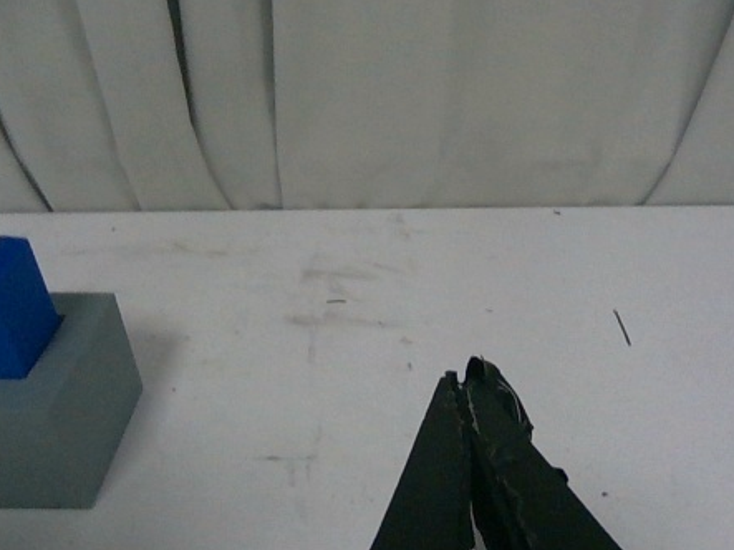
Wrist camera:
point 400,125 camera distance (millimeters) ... 547
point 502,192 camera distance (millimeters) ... 603
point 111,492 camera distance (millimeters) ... 377
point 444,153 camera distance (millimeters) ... 568
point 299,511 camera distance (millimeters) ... 366
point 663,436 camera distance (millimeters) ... 405
